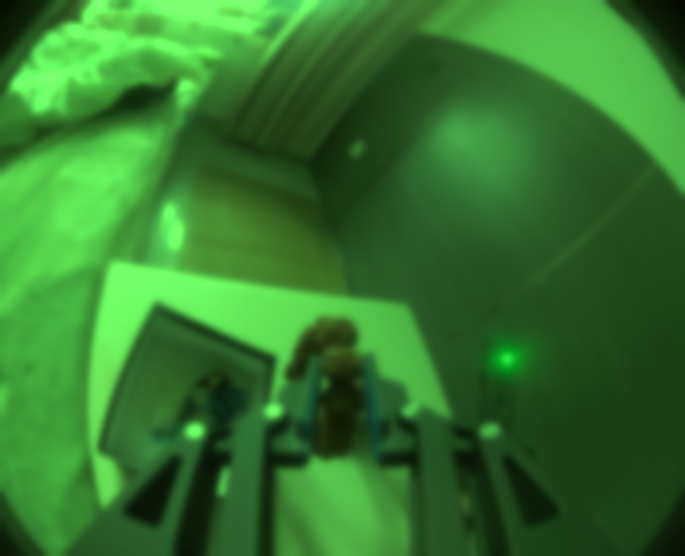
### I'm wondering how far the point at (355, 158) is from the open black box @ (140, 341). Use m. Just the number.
1.320

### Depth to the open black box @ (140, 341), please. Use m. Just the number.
0.139

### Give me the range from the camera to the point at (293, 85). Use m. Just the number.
1.050

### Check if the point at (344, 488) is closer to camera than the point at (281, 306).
Yep

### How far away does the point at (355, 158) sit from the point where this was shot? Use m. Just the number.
1.223

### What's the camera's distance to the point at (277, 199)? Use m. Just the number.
1.216

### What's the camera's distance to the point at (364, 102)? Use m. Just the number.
1.214

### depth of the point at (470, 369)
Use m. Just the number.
0.678

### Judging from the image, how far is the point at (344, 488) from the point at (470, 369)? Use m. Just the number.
0.595

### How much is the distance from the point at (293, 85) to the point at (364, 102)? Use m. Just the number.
0.417

